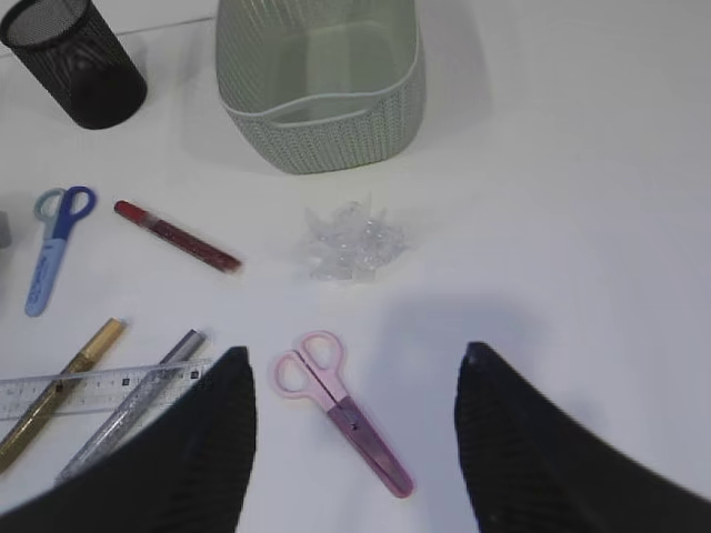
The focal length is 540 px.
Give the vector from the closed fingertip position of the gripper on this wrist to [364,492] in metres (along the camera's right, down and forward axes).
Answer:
(0.006, 0.126, 0.215)

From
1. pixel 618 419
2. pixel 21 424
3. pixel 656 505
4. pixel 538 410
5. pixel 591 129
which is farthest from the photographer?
pixel 591 129

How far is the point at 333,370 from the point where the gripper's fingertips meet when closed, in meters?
0.257

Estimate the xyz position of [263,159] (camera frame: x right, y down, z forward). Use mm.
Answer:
(-82, -76, 478)

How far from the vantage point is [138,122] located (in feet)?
1.726

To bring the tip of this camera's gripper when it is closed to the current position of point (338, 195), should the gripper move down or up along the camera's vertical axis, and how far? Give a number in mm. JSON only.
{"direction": "up", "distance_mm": 66}

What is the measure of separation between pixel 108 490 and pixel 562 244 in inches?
14.54

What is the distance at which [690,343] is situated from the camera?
1.132ft

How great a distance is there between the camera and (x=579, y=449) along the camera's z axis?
0.254ft

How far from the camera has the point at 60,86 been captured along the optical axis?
0.485 m

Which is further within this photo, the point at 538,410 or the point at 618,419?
the point at 618,419

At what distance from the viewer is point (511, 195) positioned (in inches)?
16.43

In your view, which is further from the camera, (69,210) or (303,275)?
(69,210)

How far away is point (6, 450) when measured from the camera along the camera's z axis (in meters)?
0.375

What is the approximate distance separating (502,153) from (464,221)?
6.9 centimetres

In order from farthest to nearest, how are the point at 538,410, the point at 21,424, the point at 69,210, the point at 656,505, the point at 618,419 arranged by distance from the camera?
the point at 69,210
the point at 21,424
the point at 618,419
the point at 538,410
the point at 656,505

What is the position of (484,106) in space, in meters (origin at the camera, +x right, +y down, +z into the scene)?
(0.108, -0.119, 0.464)

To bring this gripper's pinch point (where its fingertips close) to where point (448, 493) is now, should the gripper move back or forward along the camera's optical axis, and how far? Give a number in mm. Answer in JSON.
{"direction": "forward", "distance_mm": 207}

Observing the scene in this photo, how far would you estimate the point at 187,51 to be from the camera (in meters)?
0.565

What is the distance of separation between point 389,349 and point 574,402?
12.1 centimetres

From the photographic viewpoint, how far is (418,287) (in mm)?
394

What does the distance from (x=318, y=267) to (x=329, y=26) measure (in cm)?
26.3

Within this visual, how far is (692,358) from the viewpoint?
34.1 cm

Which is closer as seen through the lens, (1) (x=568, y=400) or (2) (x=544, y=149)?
(1) (x=568, y=400)

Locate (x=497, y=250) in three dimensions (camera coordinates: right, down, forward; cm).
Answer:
(10.2, 0.3, 39.7)

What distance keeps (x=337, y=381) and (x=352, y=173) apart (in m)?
0.175

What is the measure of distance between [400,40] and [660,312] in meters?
0.314
